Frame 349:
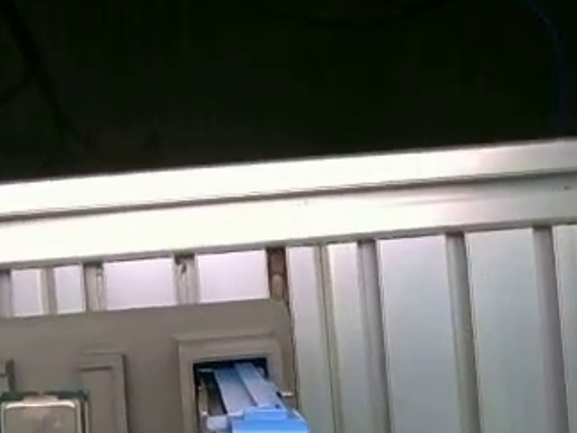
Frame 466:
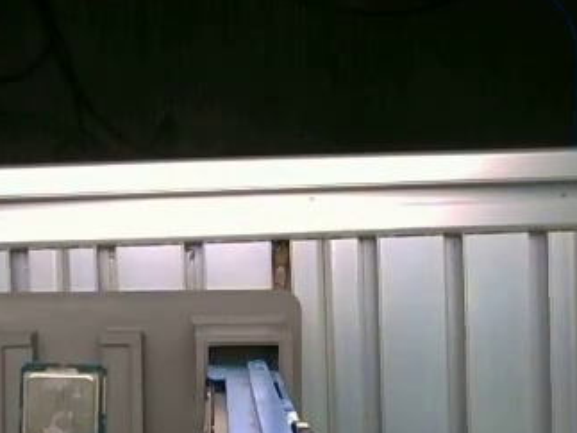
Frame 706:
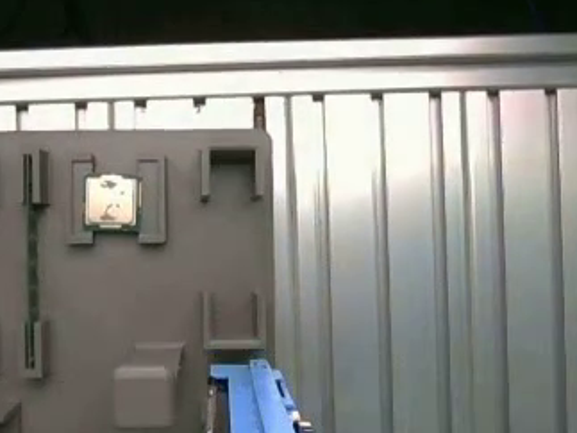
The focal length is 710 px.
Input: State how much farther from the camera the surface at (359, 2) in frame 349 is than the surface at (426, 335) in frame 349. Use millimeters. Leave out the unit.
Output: 866
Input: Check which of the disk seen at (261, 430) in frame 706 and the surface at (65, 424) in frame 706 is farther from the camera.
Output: surface at (65, 424) in frame 706
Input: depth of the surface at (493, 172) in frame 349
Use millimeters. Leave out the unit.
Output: 321
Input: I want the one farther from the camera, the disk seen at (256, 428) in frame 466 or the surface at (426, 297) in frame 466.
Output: surface at (426, 297) in frame 466
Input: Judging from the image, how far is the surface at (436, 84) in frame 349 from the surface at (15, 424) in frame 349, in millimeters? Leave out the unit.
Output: 1029
